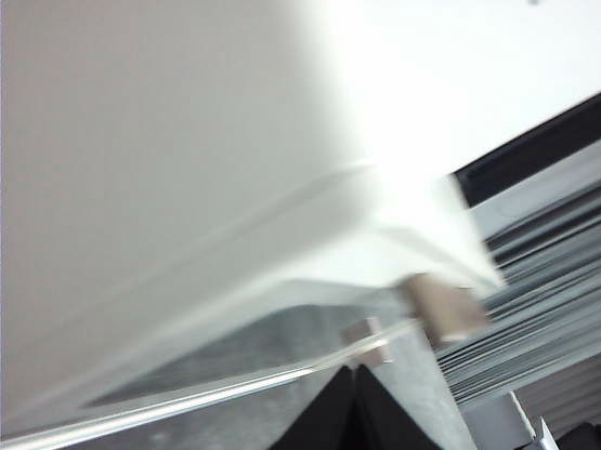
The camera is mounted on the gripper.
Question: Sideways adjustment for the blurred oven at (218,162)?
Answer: left 0.030 meters

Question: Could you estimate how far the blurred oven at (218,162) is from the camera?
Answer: 0.106 meters

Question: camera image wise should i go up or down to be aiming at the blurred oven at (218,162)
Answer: up

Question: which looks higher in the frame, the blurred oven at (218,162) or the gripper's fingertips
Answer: the blurred oven at (218,162)

